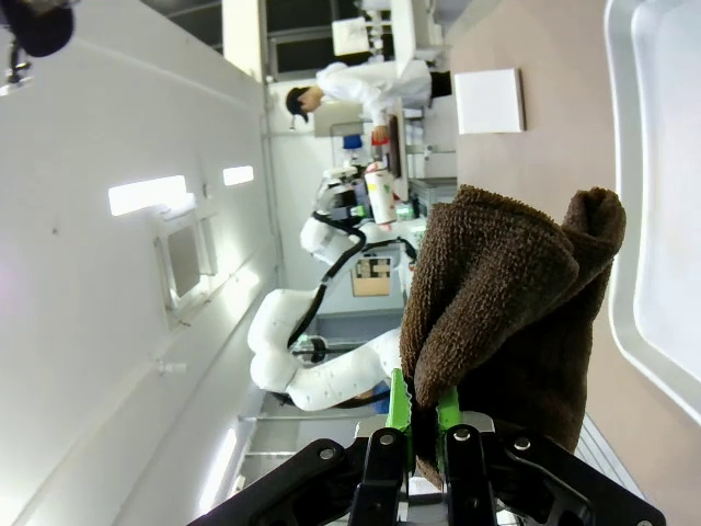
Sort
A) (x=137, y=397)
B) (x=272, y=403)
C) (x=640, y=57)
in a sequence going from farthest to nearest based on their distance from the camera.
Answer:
(x=272, y=403) → (x=137, y=397) → (x=640, y=57)

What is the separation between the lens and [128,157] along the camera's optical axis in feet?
7.494

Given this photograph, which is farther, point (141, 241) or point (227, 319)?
point (227, 319)

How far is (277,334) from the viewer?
41.41 inches

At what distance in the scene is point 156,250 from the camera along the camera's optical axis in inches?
104.33

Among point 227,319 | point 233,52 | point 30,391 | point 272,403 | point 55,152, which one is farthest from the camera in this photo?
point 233,52

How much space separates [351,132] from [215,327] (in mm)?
3921

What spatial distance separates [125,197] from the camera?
7.402 ft

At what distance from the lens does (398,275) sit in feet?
10.936

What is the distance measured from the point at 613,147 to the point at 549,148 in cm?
15.9

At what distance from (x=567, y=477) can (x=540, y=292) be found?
5.3 centimetres

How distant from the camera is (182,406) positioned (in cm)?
283.3

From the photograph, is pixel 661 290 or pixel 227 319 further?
pixel 227 319

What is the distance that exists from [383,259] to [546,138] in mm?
2734

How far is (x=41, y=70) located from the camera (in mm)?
1381

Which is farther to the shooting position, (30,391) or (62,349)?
(62,349)

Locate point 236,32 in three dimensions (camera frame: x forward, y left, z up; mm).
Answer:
(4989, 1597, 3567)

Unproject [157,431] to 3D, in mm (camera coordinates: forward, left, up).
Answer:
(2400, 1288, -1073)

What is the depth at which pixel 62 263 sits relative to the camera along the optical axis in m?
1.678

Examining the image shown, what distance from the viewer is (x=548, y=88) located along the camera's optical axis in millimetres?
461

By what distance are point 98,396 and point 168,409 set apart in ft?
2.712

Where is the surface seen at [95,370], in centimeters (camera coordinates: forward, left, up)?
(186.7, 137.1, -52.8)

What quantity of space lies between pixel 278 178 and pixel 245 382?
3.229 metres
